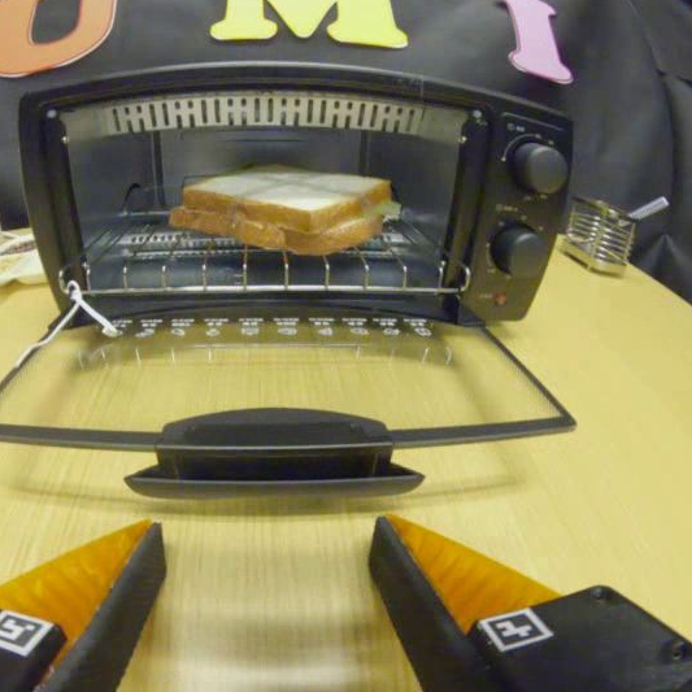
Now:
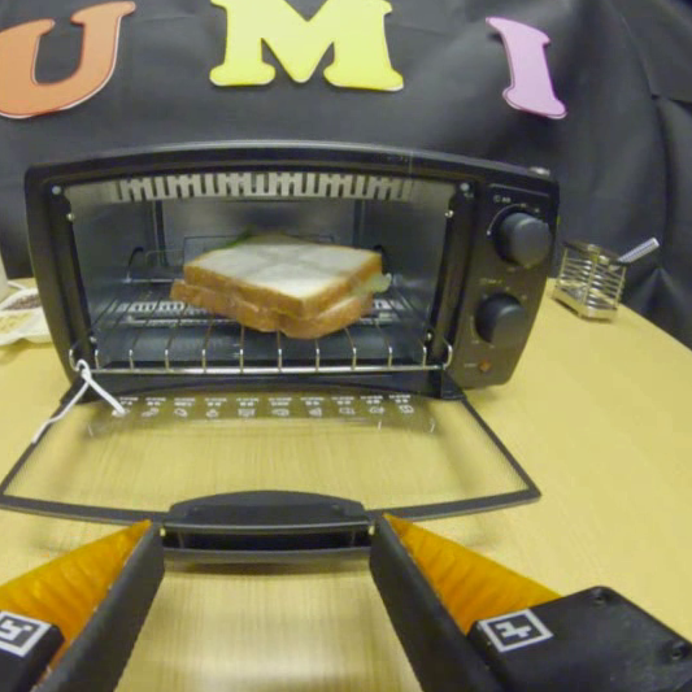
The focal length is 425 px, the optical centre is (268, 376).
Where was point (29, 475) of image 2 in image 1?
[10, 401]
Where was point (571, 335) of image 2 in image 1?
[582, 284]
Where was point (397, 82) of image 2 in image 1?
[402, 40]
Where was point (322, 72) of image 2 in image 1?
[325, 28]
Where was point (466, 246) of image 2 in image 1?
[480, 171]
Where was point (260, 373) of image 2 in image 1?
[265, 291]
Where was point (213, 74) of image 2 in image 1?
[213, 29]
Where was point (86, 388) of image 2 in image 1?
[76, 310]
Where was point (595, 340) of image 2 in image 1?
[605, 291]
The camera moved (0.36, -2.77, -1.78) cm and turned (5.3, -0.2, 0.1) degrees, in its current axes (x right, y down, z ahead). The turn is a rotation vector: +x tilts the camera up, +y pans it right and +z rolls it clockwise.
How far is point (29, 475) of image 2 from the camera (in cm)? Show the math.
Match in image 1: (10, 401)
Lens distortion: too large to triangulate
Depth ≈ 21.6 cm
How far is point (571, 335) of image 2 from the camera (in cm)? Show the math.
Match in image 1: (582, 284)
Lens distortion: too large to triangulate
Depth ≈ 39.1 cm
